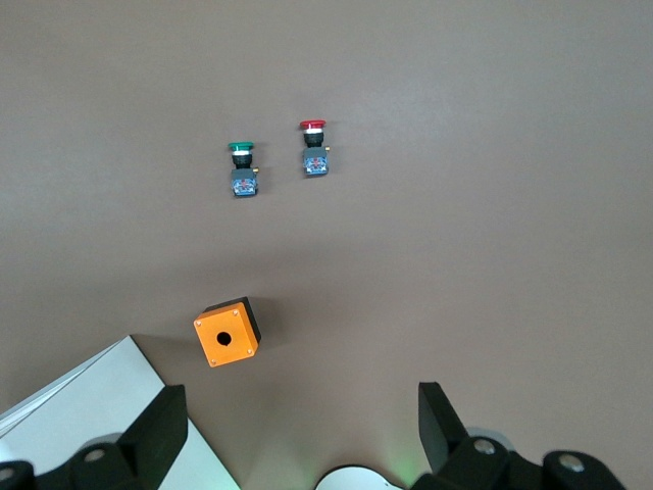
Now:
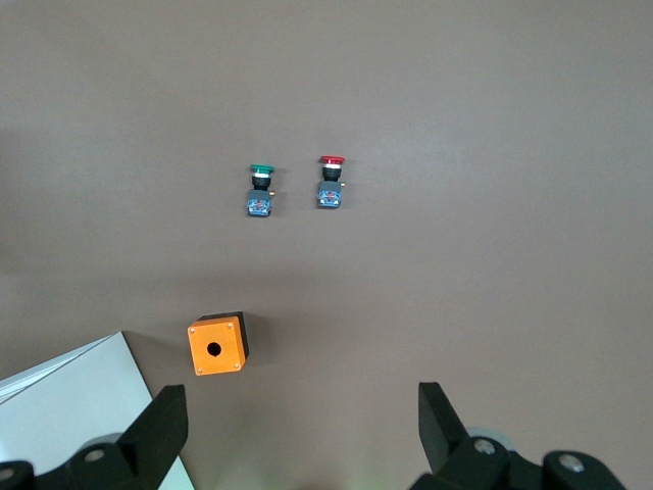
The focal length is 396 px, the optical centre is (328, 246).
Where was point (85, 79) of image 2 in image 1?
[39, 80]
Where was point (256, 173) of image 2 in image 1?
[235, 151]
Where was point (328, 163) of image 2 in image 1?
[308, 129]
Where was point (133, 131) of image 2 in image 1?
[100, 128]
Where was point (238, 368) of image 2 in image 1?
[251, 353]
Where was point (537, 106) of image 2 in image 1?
[522, 30]
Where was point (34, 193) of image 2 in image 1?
[13, 210]
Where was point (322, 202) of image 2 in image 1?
[309, 171]
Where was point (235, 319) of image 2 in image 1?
[240, 305]
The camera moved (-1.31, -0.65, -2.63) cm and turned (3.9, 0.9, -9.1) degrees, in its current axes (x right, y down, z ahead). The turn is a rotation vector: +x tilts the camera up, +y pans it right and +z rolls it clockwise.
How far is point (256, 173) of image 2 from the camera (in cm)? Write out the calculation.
Same point in image 1: (235, 151)
Lens distortion: small
Without the rotation = (235, 151) rotated by (-3.9, -0.9, 9.1) degrees = (244, 165)
Disparity in x = 244 - 256 = -12 px
Pixels from centre = 244 - 328 = -84 px
Depth = (focal length · move right - pixels from centre · move ahead) / disparity = (396 · (-1.31) - (-84) · (-2.63)) / (-12) = (-518.76 - 220.92) / (-12) = -739.68 / (-12) = 61.6 cm
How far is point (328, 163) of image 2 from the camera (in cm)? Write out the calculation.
Same point in image 1: (308, 129)
Lens distortion: small
Without the rotation = (308, 129) rotated by (-3.9, -0.9, 9.1) degrees = (319, 155)
Disparity in x = 319 - 328 = -9 px, too small to triangulate
Estimated depth ≈ 60.8 cm
